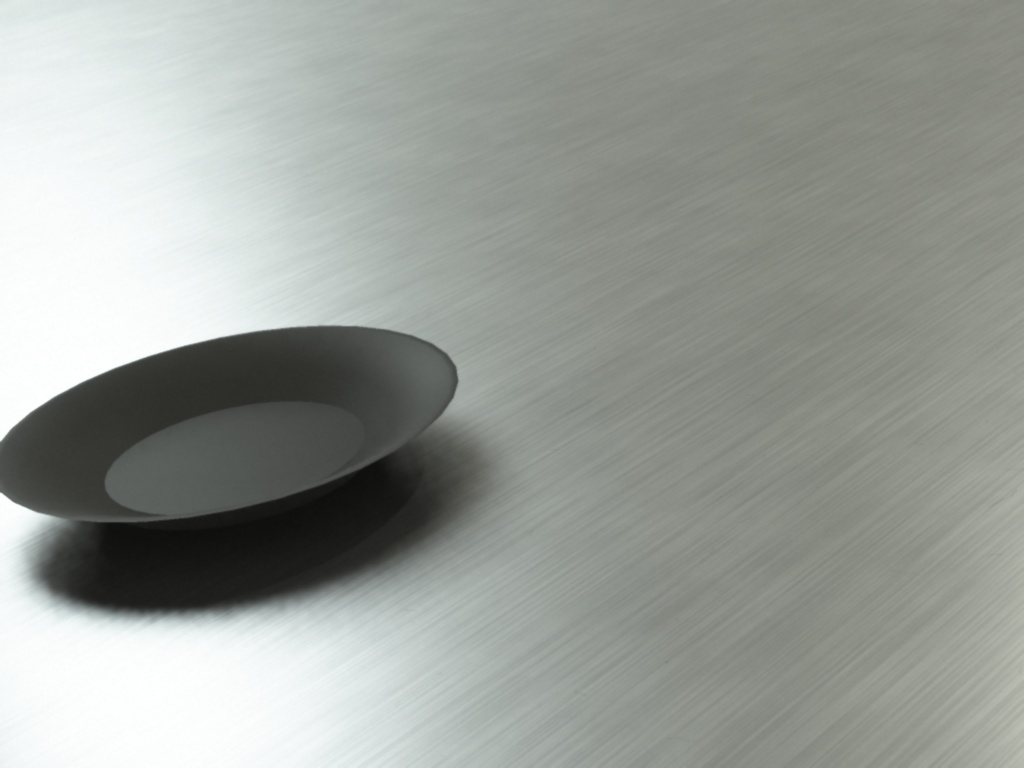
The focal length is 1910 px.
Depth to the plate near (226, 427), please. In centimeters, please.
Looking through the camera, the plate near (226, 427) is about 68.7 cm away.
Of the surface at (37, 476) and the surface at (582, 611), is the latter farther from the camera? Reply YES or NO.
NO
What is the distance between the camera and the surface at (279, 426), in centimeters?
From the lens, the surface at (279, 426) is about 68.0 cm away.
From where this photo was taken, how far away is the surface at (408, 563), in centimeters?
The distance between the camera and the surface at (408, 563) comes out to 57.5 cm.
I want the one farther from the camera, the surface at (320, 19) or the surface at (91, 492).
Between the surface at (91, 492) and the surface at (320, 19), the one that lies farther from the camera is the surface at (320, 19).
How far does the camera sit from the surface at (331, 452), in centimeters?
From the lens, the surface at (331, 452) is about 65.2 cm away.
